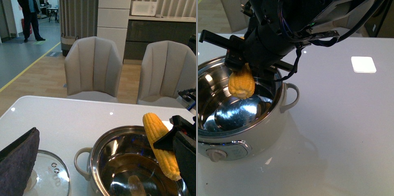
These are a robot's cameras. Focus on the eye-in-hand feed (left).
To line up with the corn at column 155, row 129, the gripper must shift right.
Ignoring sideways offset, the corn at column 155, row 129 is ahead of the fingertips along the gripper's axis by 0.178 metres.
